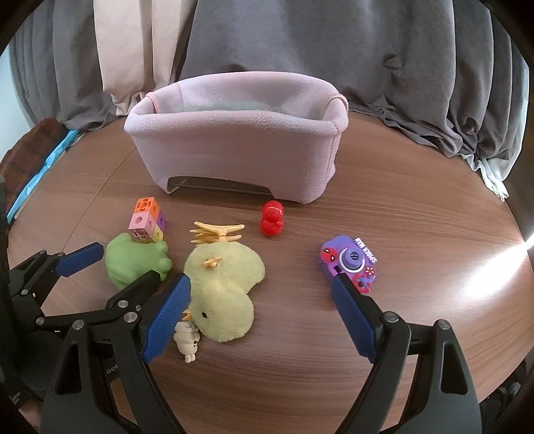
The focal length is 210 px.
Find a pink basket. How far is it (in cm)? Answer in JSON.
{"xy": [269, 130], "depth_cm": 15.0}
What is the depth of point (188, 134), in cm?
16.4
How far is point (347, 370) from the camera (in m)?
0.121
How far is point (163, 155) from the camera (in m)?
0.194
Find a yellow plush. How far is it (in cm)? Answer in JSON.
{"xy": [223, 268], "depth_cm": 13.3}
